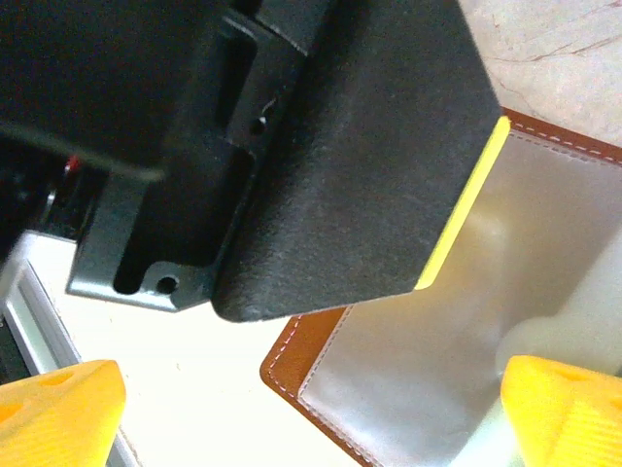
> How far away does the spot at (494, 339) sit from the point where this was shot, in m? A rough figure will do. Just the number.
0.10
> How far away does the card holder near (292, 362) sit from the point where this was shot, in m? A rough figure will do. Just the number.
0.13
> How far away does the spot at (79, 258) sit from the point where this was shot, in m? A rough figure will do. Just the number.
0.05
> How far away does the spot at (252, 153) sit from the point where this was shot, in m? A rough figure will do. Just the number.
0.05
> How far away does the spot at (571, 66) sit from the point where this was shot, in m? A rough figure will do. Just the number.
0.10
